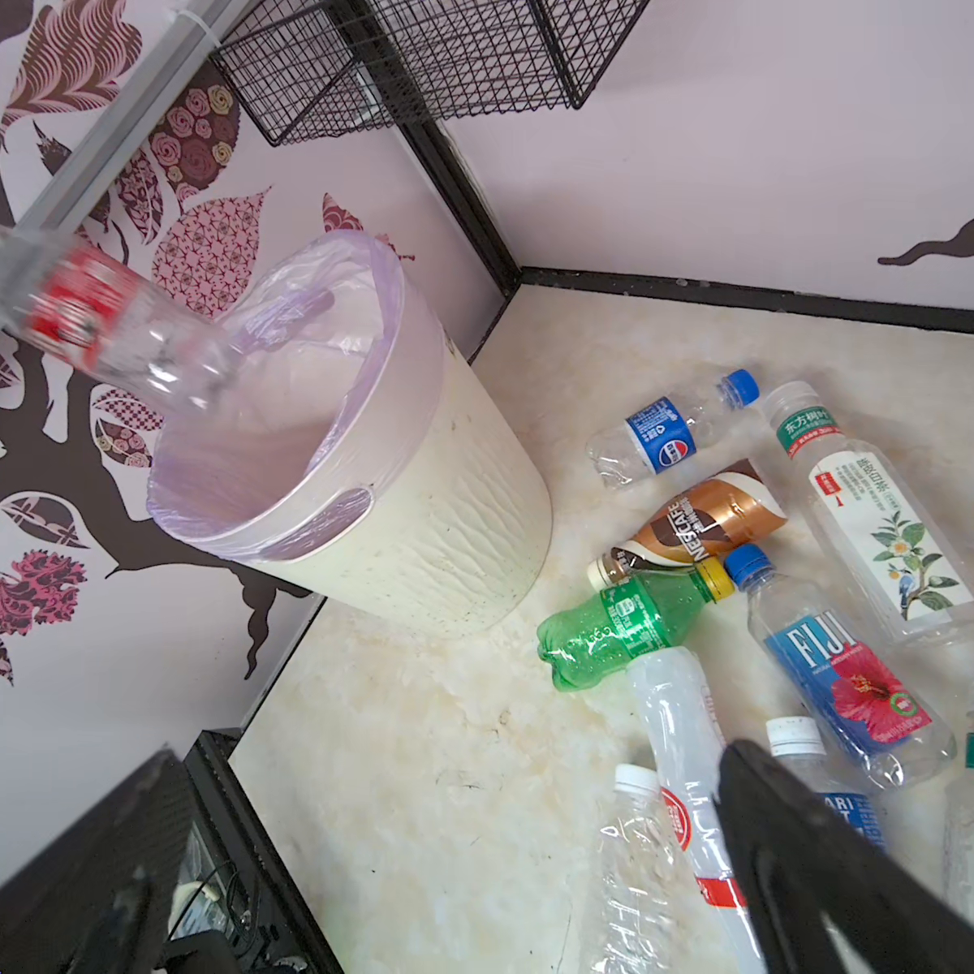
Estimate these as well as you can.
The real width of the flower label at pixel 855,695 is roughly 2.0 inches.
The z-distance from the camera to the flower label at pixel 855,695 is 13.5 inches.
The flower label at pixel 855,695 and the frosted flat-sided bottle at pixel 877,529 are 4.1 inches apart.
